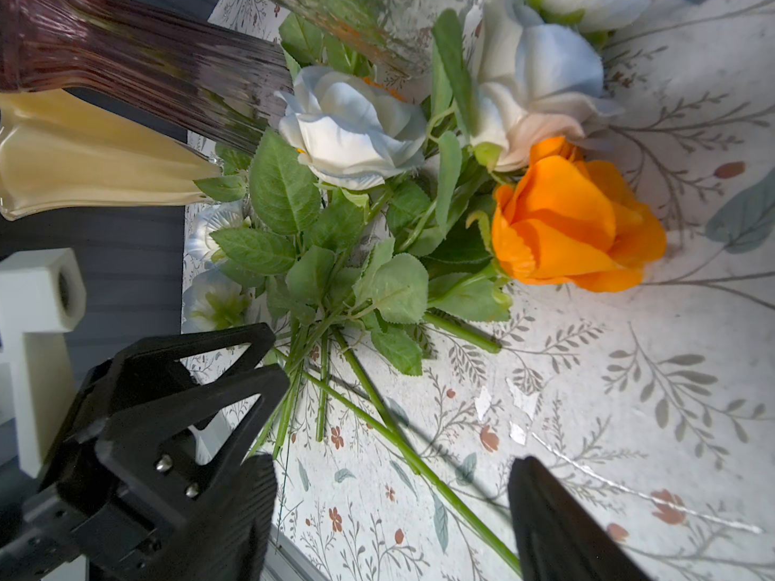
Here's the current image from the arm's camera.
To centre the orange rose at (575,229) in the photo, should the orange rose at (575,229) be slid left or right, as seen from the camera? left
Does hugging the left side of the frame give less or more clearance from the orange rose at (575,229) than hugging the right side? more
